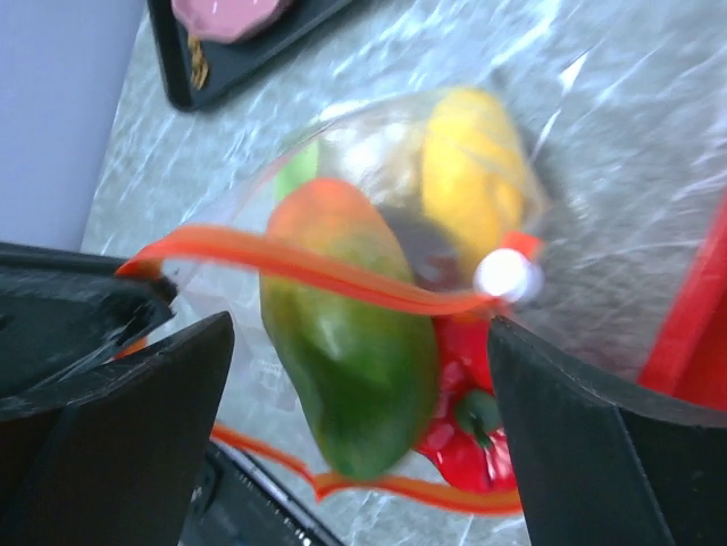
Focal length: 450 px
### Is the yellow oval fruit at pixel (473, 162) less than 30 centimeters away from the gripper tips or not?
yep

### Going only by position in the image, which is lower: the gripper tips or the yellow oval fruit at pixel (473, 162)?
the gripper tips

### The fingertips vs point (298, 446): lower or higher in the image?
higher

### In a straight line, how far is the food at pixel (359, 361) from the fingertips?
~1.2 centimeters

